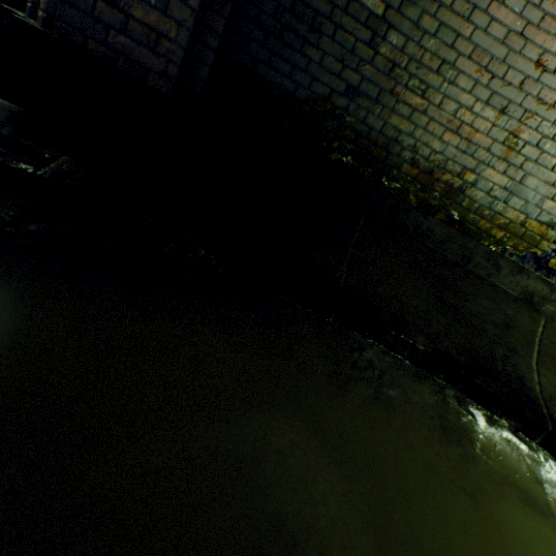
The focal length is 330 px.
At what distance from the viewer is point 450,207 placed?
287 cm

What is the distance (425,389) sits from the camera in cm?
161

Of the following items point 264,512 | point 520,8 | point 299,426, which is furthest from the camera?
point 520,8

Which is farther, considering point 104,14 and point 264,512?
point 104,14

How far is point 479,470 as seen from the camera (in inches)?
48.3

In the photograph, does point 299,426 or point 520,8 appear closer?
point 299,426

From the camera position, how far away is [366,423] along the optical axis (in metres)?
1.17

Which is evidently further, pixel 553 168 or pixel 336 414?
pixel 553 168

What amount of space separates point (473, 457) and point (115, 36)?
8.72 feet

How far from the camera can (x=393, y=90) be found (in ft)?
8.68

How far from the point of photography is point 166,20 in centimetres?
183

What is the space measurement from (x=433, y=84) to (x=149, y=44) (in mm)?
2081

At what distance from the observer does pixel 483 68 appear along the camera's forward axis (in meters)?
2.52

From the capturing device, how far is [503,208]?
2764 millimetres

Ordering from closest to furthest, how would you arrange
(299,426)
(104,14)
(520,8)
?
(299,426)
(104,14)
(520,8)

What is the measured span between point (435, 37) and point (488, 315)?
84.5 inches

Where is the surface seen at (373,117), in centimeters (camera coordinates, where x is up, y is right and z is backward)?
(132, 80, -273)

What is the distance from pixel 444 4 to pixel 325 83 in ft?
3.25

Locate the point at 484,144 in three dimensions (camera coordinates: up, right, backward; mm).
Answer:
(1099, 1712, -2676)

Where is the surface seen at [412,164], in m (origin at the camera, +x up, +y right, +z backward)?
(0.97, 1.18, -2.83)

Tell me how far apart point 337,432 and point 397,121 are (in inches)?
101

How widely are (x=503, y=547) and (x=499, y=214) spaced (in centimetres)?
260

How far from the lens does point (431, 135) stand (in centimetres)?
273
